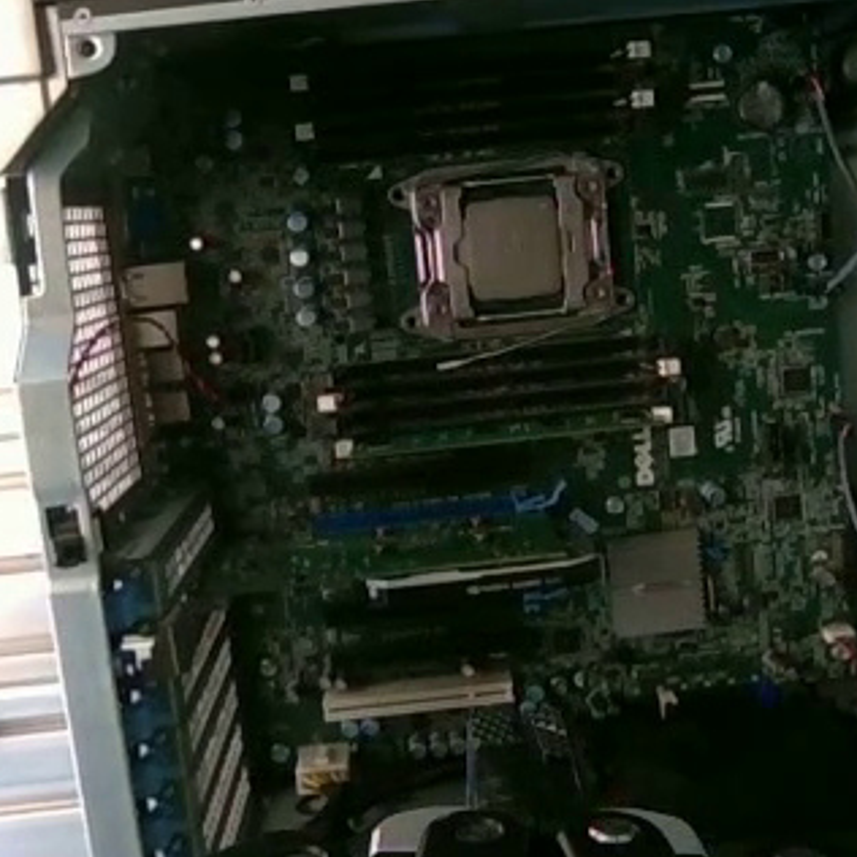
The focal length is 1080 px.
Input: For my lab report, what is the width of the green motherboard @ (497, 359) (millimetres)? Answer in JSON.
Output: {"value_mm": 300}
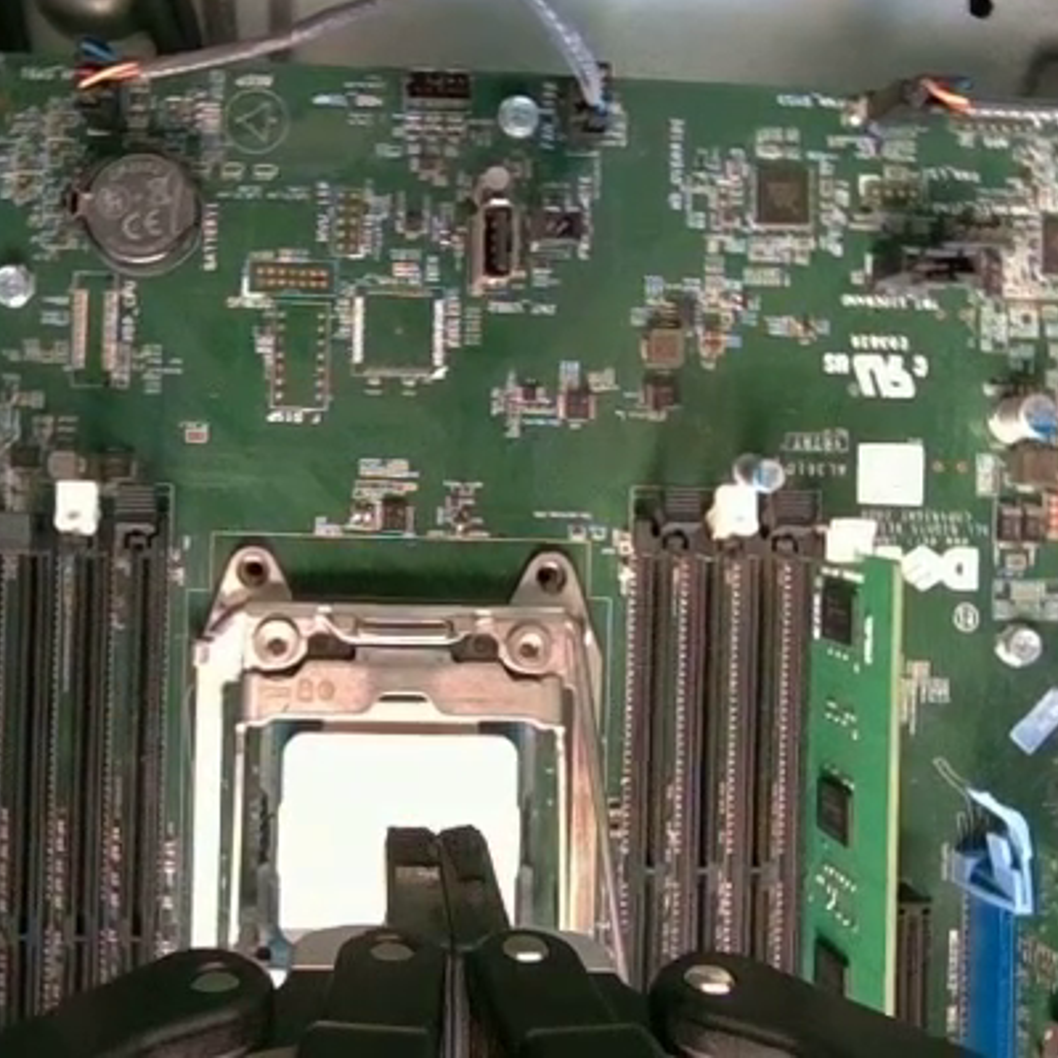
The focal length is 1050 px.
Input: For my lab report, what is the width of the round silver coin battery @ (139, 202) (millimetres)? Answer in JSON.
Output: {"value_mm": 23}
